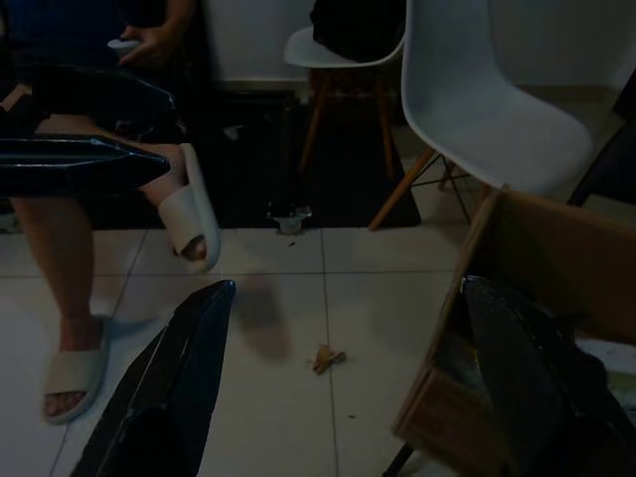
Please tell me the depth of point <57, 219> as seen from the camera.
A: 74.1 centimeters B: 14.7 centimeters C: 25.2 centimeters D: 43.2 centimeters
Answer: A
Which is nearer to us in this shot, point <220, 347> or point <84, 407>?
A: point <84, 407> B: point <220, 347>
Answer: B
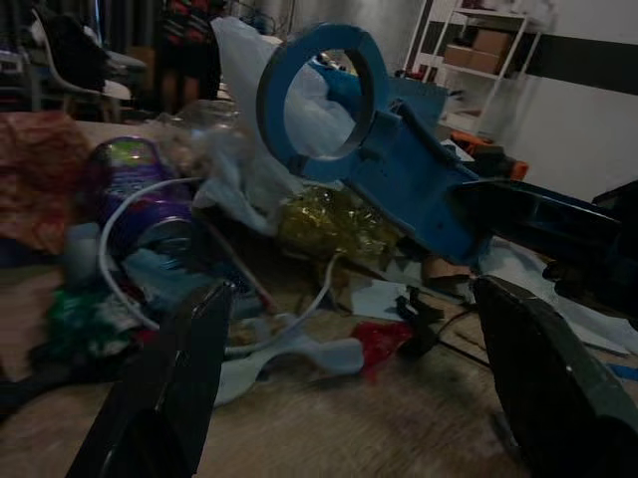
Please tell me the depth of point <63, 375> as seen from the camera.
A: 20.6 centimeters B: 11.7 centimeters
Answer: A
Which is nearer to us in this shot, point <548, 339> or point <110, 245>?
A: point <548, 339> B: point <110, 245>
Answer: A
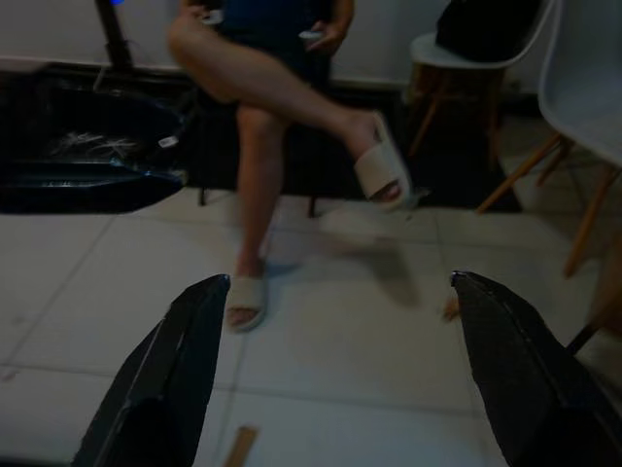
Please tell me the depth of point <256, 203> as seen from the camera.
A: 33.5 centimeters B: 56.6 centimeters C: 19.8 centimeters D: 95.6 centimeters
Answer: D
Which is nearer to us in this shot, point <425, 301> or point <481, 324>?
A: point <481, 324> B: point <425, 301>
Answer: A
